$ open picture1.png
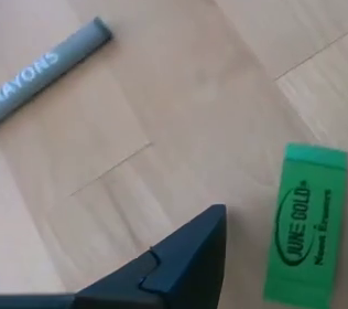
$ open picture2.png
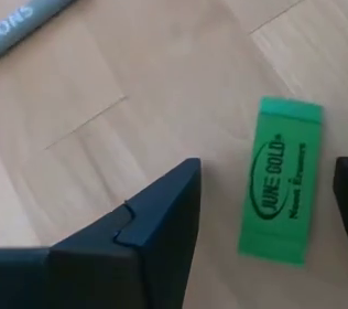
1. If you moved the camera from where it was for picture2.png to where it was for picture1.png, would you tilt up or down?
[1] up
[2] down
[1]
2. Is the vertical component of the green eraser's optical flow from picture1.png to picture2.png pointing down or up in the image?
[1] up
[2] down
[1]
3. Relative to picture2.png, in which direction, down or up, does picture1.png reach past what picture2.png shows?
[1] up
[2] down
[1]
